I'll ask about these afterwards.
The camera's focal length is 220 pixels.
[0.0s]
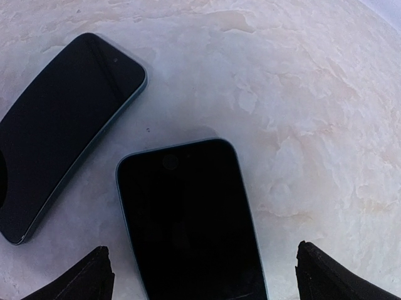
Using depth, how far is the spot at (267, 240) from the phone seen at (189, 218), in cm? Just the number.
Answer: 5.6
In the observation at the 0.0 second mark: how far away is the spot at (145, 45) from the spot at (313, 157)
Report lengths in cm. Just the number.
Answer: 15.0
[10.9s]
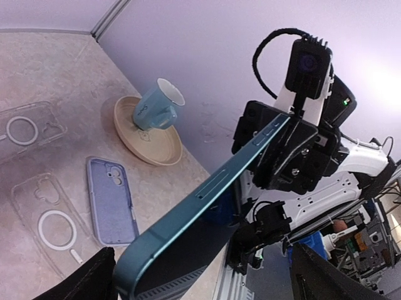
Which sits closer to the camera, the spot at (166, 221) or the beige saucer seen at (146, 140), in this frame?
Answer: spot at (166, 221)
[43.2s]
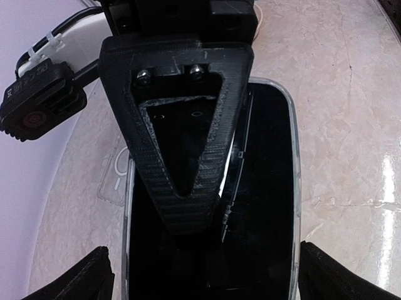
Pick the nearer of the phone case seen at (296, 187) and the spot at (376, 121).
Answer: phone case seen at (296, 187)
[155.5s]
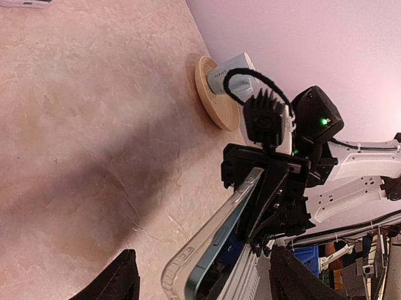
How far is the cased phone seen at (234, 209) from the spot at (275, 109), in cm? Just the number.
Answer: 8.5
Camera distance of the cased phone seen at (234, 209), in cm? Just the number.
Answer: 15.8
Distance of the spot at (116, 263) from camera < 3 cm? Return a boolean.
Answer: False
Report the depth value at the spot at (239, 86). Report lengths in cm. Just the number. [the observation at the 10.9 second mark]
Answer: 61.2
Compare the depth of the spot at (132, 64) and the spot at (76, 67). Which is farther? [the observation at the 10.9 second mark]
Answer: spot at (132, 64)
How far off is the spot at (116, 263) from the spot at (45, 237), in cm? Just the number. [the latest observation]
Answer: 11.3
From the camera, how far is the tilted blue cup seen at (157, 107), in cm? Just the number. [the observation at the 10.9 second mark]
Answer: 45.5
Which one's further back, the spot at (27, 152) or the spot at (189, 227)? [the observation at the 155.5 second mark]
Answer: spot at (189, 227)
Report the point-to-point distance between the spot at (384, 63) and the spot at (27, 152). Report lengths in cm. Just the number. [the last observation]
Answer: 82.9
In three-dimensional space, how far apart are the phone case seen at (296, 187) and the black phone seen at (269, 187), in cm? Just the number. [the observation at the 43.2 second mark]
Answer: 1.1
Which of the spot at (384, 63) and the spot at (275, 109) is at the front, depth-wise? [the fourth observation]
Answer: spot at (275, 109)
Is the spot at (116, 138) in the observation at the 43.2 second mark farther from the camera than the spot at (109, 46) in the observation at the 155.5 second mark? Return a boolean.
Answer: True
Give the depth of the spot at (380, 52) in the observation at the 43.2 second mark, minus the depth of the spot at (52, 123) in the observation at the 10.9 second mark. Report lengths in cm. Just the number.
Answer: -9.4
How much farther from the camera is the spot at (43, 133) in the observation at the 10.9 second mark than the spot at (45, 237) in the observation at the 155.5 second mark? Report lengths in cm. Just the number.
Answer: 15.1
